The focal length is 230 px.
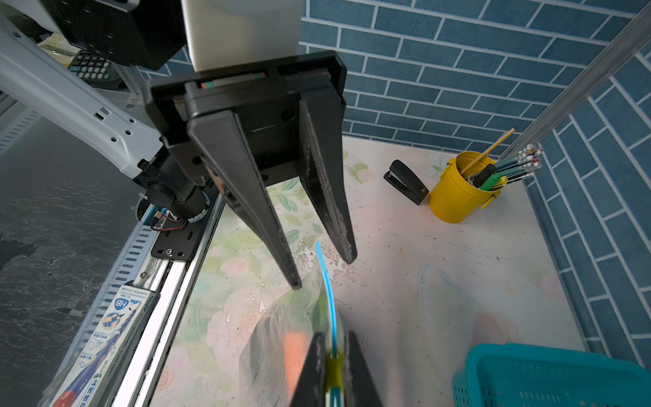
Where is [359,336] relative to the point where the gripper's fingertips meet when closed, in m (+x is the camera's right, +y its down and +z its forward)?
(0.049, 0.144, 0.293)

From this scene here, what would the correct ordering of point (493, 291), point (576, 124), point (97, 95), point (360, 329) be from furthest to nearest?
1. point (576, 124)
2. point (493, 291)
3. point (360, 329)
4. point (97, 95)

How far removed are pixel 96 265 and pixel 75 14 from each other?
416mm

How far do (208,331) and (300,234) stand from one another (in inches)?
8.49

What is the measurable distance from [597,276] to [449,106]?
0.440m

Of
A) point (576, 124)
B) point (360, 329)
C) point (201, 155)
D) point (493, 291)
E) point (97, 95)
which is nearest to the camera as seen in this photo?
point (201, 155)

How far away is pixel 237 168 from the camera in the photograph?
0.101 metres

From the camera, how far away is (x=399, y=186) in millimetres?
533

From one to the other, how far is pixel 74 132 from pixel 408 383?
551 millimetres

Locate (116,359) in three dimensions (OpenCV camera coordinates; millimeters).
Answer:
(-309, 195, 328)

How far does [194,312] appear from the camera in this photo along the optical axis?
38.0 centimetres

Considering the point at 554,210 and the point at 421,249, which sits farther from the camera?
the point at 554,210

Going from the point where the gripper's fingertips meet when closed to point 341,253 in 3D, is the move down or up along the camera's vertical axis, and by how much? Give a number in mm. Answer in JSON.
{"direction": "up", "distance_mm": 32}

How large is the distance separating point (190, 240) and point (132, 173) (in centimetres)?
14.6

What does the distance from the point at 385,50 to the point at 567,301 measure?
601 mm

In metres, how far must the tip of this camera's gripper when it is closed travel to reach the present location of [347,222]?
0.049

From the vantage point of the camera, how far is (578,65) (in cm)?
47.0

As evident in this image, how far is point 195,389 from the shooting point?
1.097ft

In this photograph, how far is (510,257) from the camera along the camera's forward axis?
0.487 m

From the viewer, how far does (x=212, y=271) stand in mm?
414

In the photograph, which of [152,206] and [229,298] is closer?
[229,298]

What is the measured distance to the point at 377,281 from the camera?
435mm

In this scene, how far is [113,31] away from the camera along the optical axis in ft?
0.455

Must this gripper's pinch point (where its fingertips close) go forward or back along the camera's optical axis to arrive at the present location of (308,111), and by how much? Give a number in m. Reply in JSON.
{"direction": "forward", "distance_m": 0.019}

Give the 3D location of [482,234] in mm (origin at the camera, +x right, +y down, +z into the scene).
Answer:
(334, 44, 507)

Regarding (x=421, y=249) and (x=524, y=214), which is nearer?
(x=421, y=249)

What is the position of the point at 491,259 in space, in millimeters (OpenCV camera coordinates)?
(336, 91, 481)
